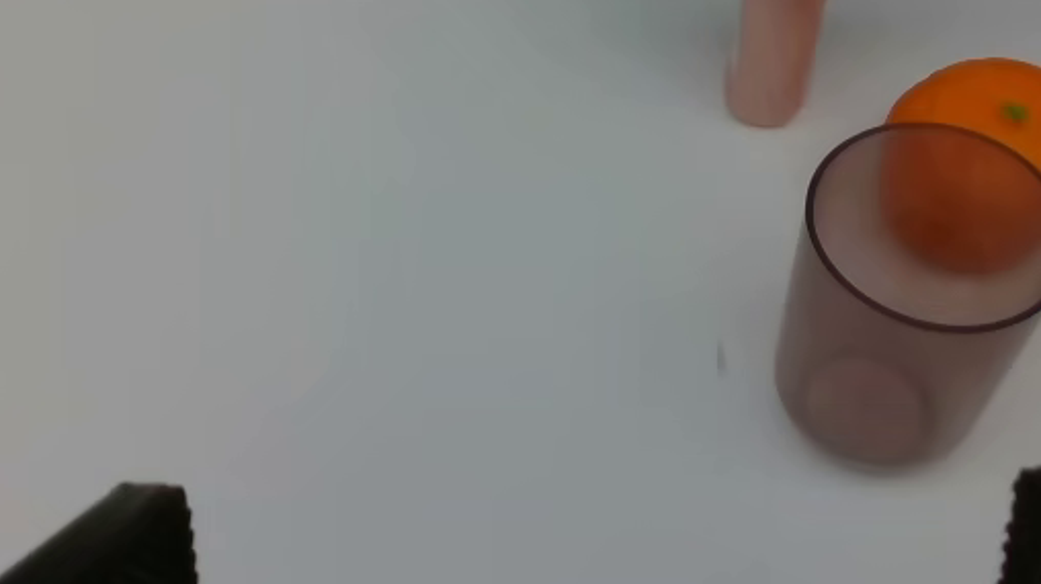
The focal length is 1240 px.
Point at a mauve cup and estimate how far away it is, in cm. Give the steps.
Position in the image: (933, 257)
Endpoints: (892, 465), (958, 129)
Size in the image = sqrt((958 - 892)^2 + (465 - 129)^2) = 342 px
Real size ≈ 10.5 cm
Depth = focal length * real size / size in the image = 1240 * 10.5 / 342 = 38.1 cm
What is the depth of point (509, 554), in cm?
38.7
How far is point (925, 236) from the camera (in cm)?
37.7
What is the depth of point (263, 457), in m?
0.41
